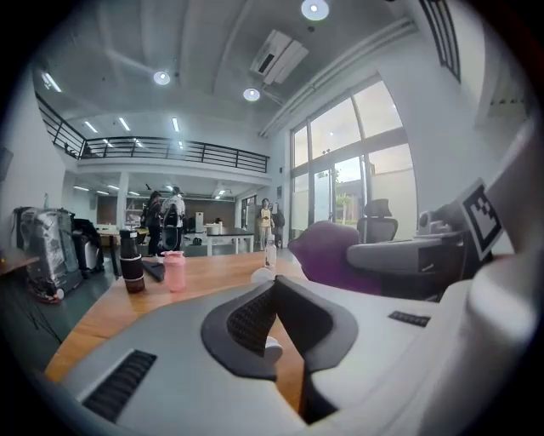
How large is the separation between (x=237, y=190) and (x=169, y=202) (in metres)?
3.69

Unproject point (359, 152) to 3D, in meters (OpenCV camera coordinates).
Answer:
(1.914, -1.385, 2.394)

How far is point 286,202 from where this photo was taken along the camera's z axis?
14.203 ft

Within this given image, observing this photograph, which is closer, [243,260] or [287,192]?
[243,260]

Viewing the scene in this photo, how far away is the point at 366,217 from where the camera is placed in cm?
125.8

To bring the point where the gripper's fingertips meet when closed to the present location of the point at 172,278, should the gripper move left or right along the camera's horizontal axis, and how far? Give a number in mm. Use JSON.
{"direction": "left", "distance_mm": 421}

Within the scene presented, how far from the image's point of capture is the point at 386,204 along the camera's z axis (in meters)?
1.02

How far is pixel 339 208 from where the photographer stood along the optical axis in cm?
299.0

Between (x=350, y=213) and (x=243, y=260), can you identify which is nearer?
(x=243, y=260)

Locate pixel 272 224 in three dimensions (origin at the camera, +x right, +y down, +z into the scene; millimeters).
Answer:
(-38, 325, 4280)

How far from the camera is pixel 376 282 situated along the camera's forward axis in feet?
0.32

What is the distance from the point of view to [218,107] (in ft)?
11.91

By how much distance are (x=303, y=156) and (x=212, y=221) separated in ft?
16.10

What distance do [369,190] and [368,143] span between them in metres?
1.03

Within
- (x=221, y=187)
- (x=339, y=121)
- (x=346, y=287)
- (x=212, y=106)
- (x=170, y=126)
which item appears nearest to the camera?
(x=346, y=287)

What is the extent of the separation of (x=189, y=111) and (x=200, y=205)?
403.6 centimetres

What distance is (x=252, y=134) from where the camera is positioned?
470.1cm

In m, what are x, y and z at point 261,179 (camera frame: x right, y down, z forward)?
(-0.473, -1.379, 4.864)

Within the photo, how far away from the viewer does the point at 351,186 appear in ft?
8.84

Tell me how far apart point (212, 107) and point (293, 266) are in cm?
548.8

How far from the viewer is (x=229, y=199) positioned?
600.3 cm

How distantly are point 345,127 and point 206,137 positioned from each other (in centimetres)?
434.1

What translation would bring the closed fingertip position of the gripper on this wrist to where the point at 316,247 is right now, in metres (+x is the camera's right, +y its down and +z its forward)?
(0.042, -0.016, 0.032)

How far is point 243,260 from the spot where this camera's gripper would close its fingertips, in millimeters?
855

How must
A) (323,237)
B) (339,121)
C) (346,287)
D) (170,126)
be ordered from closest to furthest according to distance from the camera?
(346,287) → (323,237) → (339,121) → (170,126)

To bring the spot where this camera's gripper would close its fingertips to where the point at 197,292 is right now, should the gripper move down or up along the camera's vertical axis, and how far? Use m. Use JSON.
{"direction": "down", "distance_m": 0.269}

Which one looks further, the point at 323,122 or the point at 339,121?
the point at 323,122
